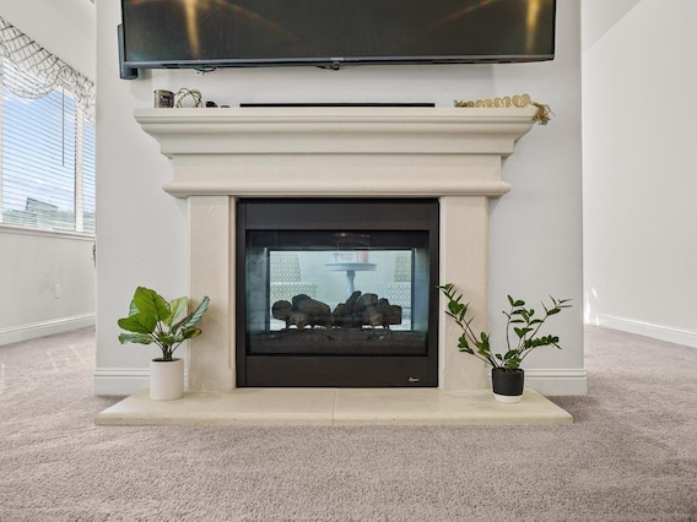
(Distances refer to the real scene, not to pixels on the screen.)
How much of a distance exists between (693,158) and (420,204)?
2508mm

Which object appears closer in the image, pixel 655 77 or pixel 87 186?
pixel 655 77

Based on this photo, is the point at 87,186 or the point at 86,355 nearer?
the point at 86,355

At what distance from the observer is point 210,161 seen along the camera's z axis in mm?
2160

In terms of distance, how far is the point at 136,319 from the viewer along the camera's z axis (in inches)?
76.5

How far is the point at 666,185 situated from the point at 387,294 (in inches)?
110

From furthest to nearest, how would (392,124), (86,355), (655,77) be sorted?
(655,77) → (86,355) → (392,124)

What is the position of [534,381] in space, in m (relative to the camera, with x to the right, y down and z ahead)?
(0.79, 0.52, 2.27)

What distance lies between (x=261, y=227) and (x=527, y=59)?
50.3 inches

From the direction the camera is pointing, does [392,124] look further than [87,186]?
No

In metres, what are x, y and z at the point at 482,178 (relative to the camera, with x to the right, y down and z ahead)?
(0.54, -0.34, 2.16)

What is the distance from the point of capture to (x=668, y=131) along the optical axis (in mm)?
3879

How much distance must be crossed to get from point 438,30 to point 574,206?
0.94m

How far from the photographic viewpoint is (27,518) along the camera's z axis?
1150mm

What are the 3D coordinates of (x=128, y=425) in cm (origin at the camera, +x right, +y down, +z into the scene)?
(-76, 57, 183)

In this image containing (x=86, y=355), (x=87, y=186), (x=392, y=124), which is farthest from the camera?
(x=87, y=186)

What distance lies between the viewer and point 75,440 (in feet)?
5.47

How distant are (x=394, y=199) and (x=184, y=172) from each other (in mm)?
868

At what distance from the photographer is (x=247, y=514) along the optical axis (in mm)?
1175

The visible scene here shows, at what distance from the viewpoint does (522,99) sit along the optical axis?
6.91 feet

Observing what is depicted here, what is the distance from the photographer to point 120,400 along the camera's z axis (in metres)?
2.19

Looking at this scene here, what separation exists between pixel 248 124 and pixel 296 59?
35 centimetres

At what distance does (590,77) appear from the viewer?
5.11 m
